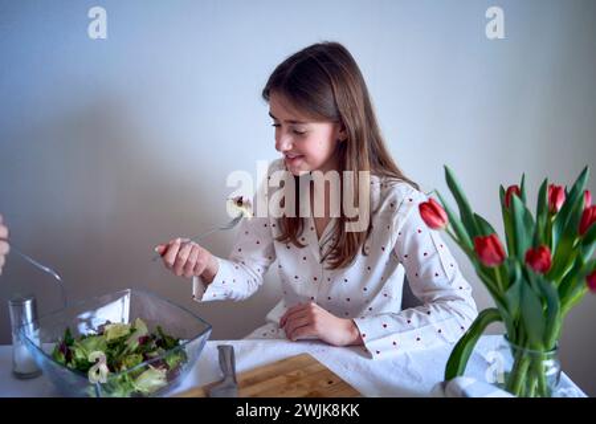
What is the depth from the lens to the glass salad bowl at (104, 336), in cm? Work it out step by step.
Edges: (20, 336), (209, 336)
True size across the view ≈ 29.2 cm
Size in the image = 209 − 20 = 189 px
Focal length ≈ 440 px
Depth = focal length × true size / size in the image = 440 × 29.2 / 189 = 68.0 cm
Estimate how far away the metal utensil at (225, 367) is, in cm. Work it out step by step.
Edges: (222, 344), (222, 397)
True size across the view ≈ 7.8 cm
Size in the image = 397 − 344 = 53 px
Depth = focal length × true size / size in the image = 440 × 7.8 / 53 = 64.8 cm
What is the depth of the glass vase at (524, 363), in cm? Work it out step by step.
Edges: (489, 360), (560, 376)
True size across the view ≈ 8.9 cm
Size in the image = √((560 − 489)² + (376 − 360)²) = 73 px
Depth = focal length × true size / size in the image = 440 × 8.9 / 73 = 53.6 cm
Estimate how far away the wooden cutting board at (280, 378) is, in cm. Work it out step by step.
Edges: (174, 396), (362, 395)
True size across the view ≈ 27.2 cm
Size in the image = √((362 − 174)² + (396 − 395)²) = 188 px
Depth = focal length × true size / size in the image = 440 × 27.2 / 188 = 63.7 cm
